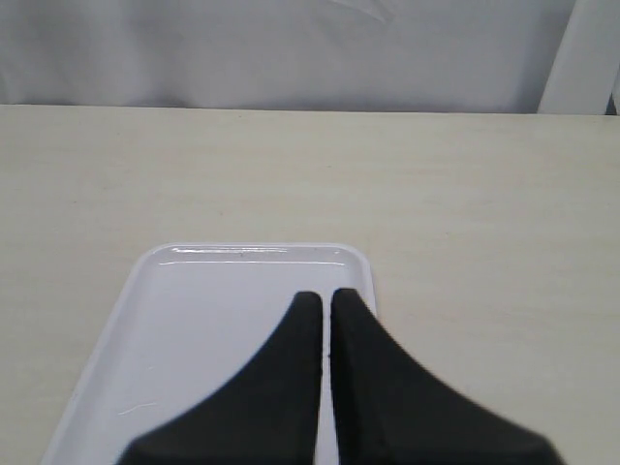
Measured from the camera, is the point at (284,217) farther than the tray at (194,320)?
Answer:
Yes
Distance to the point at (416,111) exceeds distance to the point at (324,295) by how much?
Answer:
590mm
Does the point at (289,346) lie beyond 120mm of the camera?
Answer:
No
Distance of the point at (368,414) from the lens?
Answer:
63mm
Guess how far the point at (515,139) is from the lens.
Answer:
633mm
